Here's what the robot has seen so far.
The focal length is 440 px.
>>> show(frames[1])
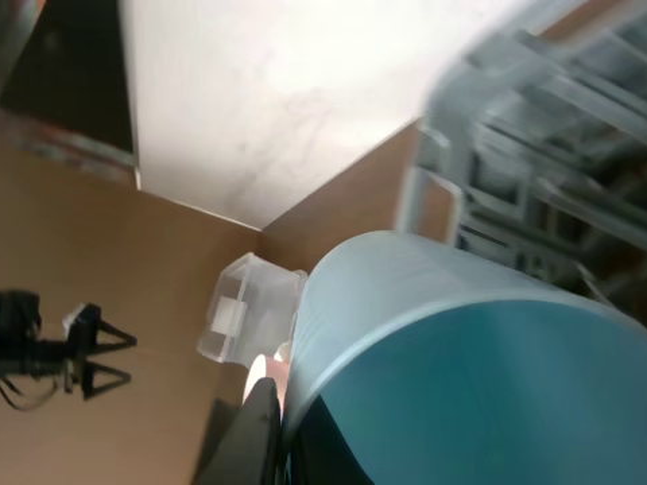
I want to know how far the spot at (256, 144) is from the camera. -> 29 inches.
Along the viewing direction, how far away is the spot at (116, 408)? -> 41 inches.
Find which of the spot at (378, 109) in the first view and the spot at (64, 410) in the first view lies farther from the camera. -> The spot at (64, 410) in the first view.
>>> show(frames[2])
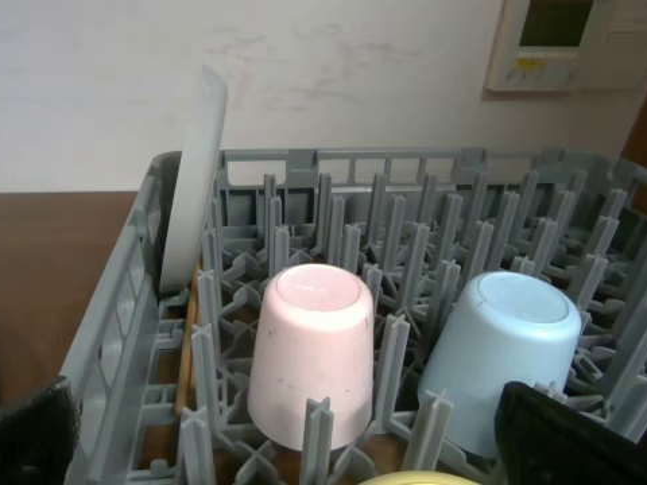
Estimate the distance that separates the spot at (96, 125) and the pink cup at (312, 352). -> 19 inches.
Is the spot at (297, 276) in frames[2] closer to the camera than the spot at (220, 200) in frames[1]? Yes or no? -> Yes.
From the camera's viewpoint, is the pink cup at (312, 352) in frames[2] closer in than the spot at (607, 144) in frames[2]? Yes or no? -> Yes.
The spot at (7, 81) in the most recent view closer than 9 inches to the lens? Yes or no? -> No.
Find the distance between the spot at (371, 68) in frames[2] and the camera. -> 22 inches.
